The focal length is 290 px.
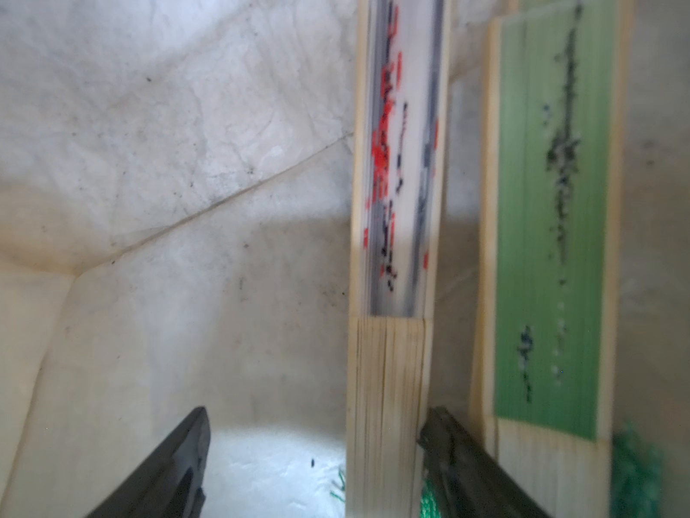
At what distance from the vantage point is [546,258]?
0.080 meters

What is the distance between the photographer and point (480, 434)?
0.269 ft

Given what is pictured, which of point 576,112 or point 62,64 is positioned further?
point 62,64

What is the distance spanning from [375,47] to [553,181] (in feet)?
0.206

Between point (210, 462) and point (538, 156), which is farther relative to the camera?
point (210, 462)

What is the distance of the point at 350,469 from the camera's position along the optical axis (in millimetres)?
96

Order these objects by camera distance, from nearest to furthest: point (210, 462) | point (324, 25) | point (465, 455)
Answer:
point (465, 455), point (324, 25), point (210, 462)

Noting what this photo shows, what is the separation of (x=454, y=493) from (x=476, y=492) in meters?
0.016

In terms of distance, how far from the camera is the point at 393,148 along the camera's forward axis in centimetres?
9.2

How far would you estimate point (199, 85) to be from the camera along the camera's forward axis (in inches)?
4.48

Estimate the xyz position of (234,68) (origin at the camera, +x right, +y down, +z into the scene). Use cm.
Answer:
(-4.4, -6.9, 11.1)

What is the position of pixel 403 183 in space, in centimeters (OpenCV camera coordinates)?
(1.8, -2.2, 9.2)

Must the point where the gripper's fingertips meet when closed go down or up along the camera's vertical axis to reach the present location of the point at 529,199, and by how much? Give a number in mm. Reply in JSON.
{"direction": "up", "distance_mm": 66}

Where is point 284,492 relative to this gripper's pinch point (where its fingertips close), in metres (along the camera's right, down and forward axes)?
(-0.021, 0.045, 0.031)

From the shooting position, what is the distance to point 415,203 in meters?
0.092

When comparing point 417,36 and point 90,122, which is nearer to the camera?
point 417,36

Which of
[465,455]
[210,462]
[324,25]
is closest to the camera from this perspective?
[465,455]

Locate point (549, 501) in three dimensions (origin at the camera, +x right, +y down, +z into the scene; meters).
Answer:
(0.052, 0.058, 0.078)

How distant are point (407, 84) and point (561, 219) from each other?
2.21 inches

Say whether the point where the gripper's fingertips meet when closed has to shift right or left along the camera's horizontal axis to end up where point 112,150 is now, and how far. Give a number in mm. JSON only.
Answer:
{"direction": "left", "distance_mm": 101}

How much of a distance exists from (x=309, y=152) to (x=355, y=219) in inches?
1.92

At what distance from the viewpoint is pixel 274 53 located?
10.8 centimetres

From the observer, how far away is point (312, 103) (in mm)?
117

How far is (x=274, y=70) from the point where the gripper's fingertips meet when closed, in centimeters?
12.2

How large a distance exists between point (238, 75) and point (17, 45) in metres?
0.080

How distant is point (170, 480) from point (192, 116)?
12.0 centimetres

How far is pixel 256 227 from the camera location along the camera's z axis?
13.5 centimetres
